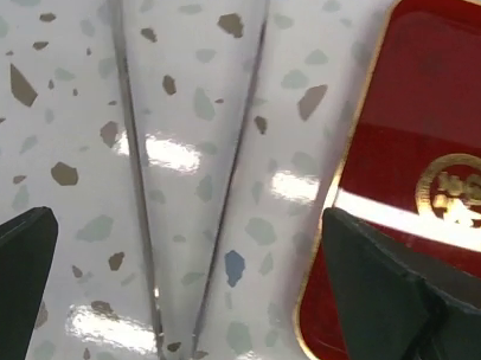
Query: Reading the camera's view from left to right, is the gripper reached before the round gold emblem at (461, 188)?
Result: Yes.
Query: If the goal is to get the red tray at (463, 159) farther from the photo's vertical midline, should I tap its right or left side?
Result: Left.
